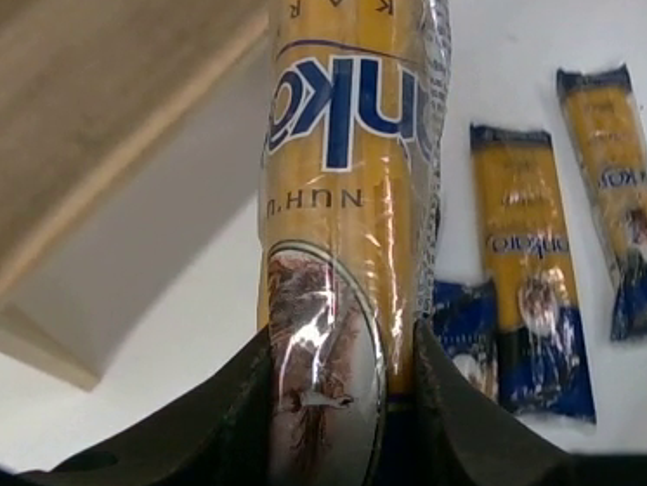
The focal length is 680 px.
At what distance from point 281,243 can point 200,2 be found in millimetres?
395

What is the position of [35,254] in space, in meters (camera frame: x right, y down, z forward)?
(-0.170, 0.007, 0.415)

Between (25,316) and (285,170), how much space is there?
559 millimetres

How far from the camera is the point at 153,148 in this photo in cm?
45.0

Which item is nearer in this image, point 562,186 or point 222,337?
point 222,337

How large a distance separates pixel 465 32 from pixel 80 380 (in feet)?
1.71

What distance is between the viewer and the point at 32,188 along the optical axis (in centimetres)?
42.8

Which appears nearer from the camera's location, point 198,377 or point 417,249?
point 417,249

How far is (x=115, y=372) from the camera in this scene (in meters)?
0.61

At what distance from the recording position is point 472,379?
56.7 cm

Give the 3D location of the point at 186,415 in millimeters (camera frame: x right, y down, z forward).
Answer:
(-18, 23, 93)

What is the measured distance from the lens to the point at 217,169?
686 millimetres

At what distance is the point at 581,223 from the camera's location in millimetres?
647

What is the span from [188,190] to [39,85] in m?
0.24

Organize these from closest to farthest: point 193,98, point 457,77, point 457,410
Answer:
point 457,410 → point 193,98 → point 457,77

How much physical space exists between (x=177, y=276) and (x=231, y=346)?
0.09 metres

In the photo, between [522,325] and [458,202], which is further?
[458,202]

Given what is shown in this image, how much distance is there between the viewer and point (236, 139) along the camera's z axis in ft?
2.29

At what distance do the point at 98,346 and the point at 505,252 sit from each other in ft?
1.24

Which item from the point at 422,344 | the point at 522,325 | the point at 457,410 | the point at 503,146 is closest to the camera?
the point at 457,410

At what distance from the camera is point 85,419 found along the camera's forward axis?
601 mm

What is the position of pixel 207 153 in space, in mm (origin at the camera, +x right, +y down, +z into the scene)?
(-115, -89, 693)

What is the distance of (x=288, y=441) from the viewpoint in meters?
0.12
